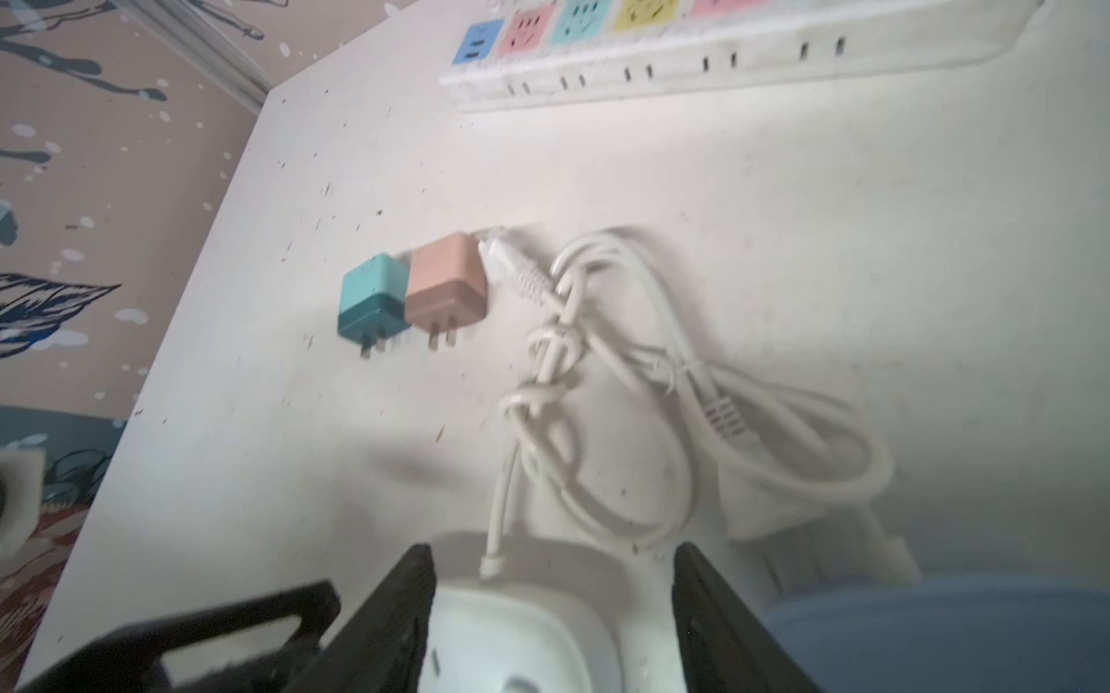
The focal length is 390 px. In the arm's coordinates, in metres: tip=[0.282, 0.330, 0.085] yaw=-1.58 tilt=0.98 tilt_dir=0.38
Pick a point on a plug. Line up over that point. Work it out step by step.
Plug: pixel (376, 284)
Where the gripper would land: (638, 546)
Error right in the image ≈ -0.142 m
Error up in the image ≈ 0.135 m
Image right, in the arm's axes = (cos(yaw), sin(yaw)) = (cos(-1.58), sin(-1.58)) = (-0.009, -1.000)
Image up, in the arm's axes = (-sin(yaw), cos(yaw)) = (1.000, -0.009)
Move = error right * image right + error up * image up = -0.142 * (-0.009, -1.000) + 0.135 * (1.000, -0.009) = (0.136, 0.141) m
Goal = tip + move = (0.282, 0.330) + (0.136, 0.141) = (0.418, 0.471) m
Distance to move = sqrt(0.136^2 + 0.141^2) = 0.196 m
Lined up already (within 0.02 m)? 0.196 >= 0.02, so no
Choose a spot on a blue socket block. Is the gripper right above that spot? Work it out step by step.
Blue socket block: pixel (480, 37)
Where the gripper would land: (638, 546)
Error right in the image ≈ -0.073 m
Error up in the image ≈ 0.299 m
Image right, in the arm's axes = (cos(yaw), sin(yaw)) = (cos(-1.58), sin(-1.58)) = (-0.009, -1.000)
Image up, in the arm's axes = (-sin(yaw), cos(yaw)) = (1.000, -0.009)
Move = error right * image right + error up * image up = -0.073 * (-0.009, -1.000) + 0.299 * (1.000, -0.009) = (0.300, 0.070) m
Goal = tip + move = (0.282, 0.330) + (0.300, 0.070) = (0.582, 0.400) m
Distance to move = sqrt(0.300^2 + 0.070^2) = 0.308 m
Lined up (within 0.02 m)? 0.308 >= 0.02, so no
